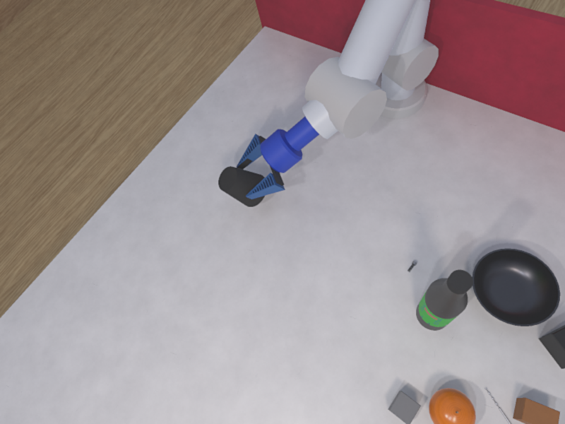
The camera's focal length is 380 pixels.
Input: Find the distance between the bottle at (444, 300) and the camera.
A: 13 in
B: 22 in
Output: B
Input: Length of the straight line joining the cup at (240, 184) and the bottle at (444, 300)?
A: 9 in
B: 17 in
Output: B
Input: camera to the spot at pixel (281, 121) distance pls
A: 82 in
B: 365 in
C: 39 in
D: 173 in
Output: C
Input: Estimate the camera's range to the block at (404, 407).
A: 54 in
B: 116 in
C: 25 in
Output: C
